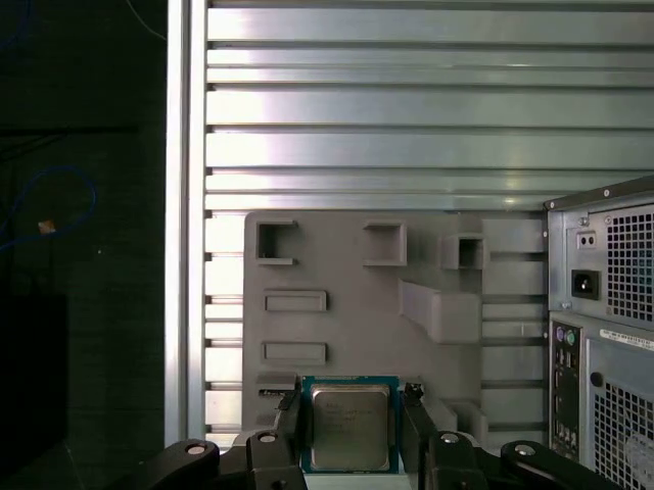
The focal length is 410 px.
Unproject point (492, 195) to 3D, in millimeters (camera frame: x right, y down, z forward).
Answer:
(156, -52, 379)

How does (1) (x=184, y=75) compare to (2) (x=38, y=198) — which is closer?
(1) (x=184, y=75)

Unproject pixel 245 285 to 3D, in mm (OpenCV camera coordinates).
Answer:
(-73, 32, 369)

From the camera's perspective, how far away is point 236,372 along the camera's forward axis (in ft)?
1.23

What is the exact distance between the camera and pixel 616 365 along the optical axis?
0.928 ft

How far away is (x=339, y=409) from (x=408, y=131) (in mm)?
296

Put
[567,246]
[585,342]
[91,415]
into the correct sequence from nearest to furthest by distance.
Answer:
[585,342] → [567,246] → [91,415]

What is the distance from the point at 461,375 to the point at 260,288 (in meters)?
0.20

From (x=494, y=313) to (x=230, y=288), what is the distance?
24.7cm

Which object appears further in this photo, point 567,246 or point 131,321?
point 131,321

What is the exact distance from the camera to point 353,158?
0.38m

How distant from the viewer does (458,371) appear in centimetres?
37.0

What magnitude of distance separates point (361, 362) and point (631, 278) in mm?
220

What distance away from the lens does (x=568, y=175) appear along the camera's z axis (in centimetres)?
38.0

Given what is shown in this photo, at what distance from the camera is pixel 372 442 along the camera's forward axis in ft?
0.49

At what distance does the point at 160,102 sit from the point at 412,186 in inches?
43.10

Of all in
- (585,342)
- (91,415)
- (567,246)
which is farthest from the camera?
(91,415)

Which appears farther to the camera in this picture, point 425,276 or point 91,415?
point 91,415

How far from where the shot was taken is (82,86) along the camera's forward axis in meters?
1.23

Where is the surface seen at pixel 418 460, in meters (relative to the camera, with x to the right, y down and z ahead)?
(0.027, 0.061, 0.116)

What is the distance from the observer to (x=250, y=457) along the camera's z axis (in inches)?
3.88

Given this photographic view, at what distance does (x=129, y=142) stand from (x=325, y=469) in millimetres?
1294

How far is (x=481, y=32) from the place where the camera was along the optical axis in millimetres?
380
